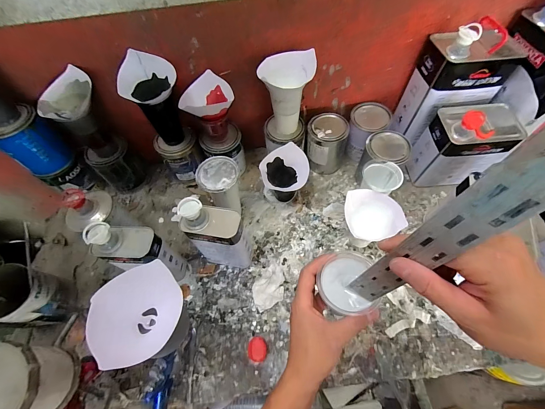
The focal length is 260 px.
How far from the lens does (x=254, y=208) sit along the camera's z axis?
2.339 feet

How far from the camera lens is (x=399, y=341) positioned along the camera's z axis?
0.54 m

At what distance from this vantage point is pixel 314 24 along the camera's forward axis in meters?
0.51

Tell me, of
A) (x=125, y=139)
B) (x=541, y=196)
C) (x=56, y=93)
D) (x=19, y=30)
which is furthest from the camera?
(x=125, y=139)

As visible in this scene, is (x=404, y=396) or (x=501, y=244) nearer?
(x=501, y=244)

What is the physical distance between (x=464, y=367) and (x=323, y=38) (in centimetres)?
72.5

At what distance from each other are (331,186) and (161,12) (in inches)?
21.32

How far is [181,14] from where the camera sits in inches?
19.04

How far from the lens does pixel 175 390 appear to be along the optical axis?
527 millimetres

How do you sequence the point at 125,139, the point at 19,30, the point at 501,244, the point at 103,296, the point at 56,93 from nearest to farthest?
the point at 501,244
the point at 103,296
the point at 19,30
the point at 56,93
the point at 125,139

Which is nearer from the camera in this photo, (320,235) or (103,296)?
(103,296)

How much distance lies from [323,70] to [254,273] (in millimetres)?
511

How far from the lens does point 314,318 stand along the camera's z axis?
29.8cm

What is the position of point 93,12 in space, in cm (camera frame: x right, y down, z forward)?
(-31.7, -34.0, 46.0)

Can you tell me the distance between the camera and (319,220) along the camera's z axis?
26.73 inches

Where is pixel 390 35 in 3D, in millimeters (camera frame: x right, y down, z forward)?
(253, -361, 547)

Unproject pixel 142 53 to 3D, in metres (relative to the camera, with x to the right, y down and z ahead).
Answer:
(-0.269, -0.314, 0.539)

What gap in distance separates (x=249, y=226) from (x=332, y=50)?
45.8cm

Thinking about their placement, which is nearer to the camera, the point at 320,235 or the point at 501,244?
the point at 501,244

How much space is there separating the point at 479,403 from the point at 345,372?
108.4cm

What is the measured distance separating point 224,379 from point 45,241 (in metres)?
0.59

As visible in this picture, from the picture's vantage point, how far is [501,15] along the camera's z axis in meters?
0.55

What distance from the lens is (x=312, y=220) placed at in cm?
68.0
